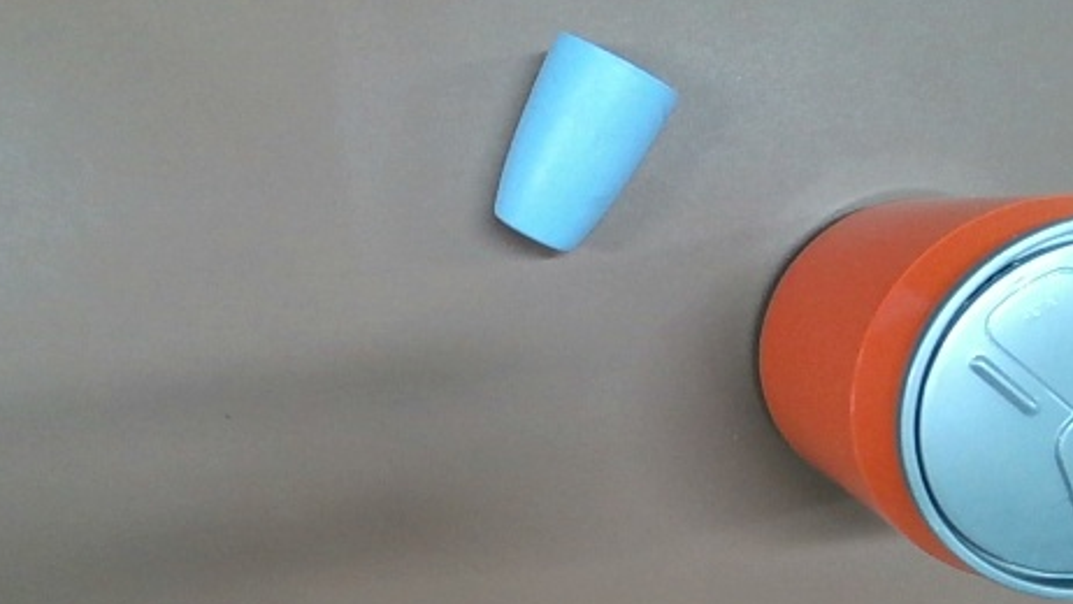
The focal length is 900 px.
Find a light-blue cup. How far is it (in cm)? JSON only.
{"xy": [584, 145], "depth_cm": 49.3}
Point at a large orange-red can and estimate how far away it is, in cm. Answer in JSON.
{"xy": [855, 382], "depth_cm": 41.4}
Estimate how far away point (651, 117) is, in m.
0.491
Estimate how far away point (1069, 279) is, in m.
0.362
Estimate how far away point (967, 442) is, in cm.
37.8
